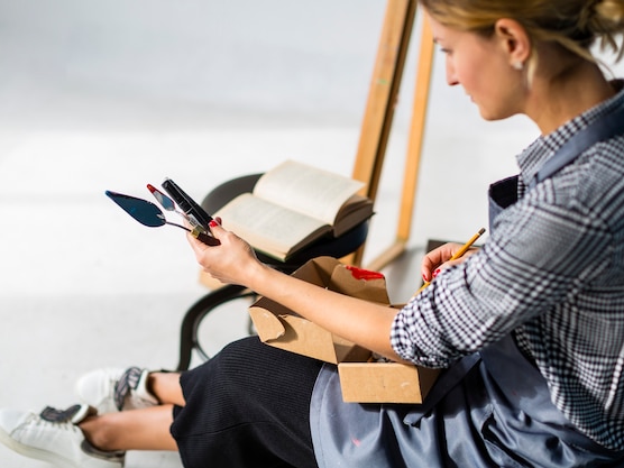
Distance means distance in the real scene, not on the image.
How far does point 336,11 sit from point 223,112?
1182mm

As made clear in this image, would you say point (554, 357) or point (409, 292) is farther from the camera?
point (409, 292)

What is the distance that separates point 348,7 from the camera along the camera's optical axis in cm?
470

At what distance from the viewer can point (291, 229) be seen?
6.20 ft

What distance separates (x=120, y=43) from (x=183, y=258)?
181cm

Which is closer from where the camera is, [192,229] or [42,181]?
[192,229]

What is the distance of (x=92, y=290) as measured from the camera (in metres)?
2.68

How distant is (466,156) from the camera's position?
365 centimetres

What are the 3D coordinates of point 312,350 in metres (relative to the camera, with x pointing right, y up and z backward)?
(0.00, -0.19, -1.44)

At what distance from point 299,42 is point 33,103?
144 cm

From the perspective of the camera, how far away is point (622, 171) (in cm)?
110

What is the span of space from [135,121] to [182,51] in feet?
2.59

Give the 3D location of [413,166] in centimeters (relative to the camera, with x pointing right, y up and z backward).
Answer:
(33, 22, -282)

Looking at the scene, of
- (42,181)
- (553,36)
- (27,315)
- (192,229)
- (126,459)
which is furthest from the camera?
(42,181)

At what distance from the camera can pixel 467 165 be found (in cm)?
358

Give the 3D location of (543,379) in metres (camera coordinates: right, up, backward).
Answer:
(0.33, -0.21, -1.26)

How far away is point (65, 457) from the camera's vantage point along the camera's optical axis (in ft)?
6.34

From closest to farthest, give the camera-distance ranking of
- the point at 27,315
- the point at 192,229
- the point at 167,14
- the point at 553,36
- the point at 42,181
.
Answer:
the point at 553,36
the point at 192,229
the point at 27,315
the point at 42,181
the point at 167,14

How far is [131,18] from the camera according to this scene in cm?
449

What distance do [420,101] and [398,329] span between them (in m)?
1.53

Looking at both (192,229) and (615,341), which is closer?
(615,341)

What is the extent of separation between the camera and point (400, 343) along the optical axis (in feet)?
4.13

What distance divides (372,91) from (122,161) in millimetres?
1414
